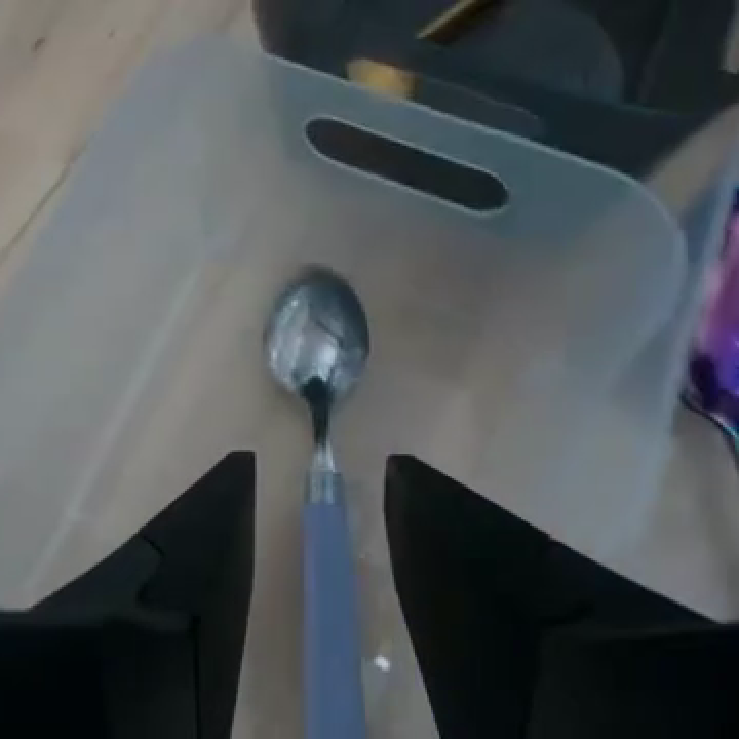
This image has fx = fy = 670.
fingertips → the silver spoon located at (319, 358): 11.3 cm.
